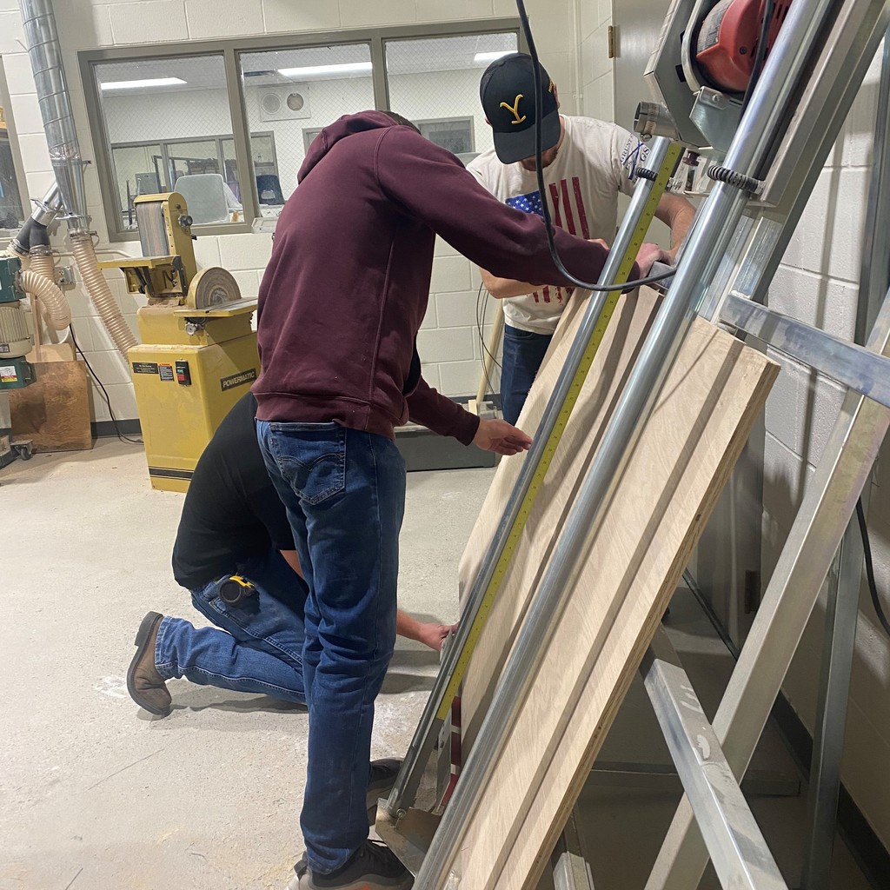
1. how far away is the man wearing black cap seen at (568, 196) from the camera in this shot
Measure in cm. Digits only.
326.1
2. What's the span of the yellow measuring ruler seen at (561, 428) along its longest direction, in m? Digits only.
1.238
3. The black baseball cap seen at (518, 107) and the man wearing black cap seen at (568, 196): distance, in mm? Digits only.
632
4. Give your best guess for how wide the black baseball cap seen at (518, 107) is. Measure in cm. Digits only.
16.2
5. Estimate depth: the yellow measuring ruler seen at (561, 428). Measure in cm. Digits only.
240.1
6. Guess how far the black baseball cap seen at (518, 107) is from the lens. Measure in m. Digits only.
2.659
